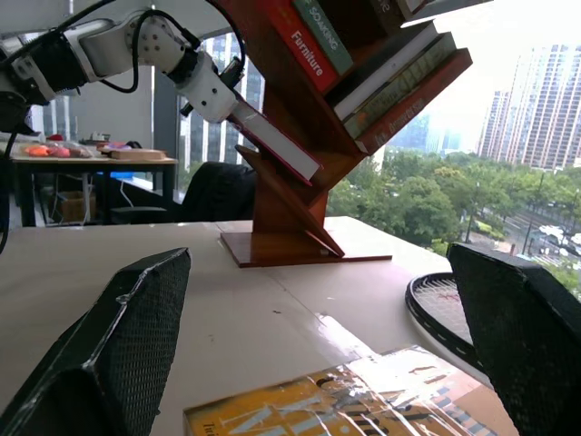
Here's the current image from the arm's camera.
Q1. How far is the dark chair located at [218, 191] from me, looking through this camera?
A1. About 38.8 in from the camera.

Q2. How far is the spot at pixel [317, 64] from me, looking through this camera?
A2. About 19.0 in from the camera.

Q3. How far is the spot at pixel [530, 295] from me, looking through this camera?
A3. About 2.6 in from the camera.

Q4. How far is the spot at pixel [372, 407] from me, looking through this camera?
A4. About 9.8 in from the camera.

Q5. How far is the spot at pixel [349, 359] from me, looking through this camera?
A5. About 13.0 in from the camera.

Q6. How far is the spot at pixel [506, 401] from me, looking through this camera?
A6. About 2.9 in from the camera.

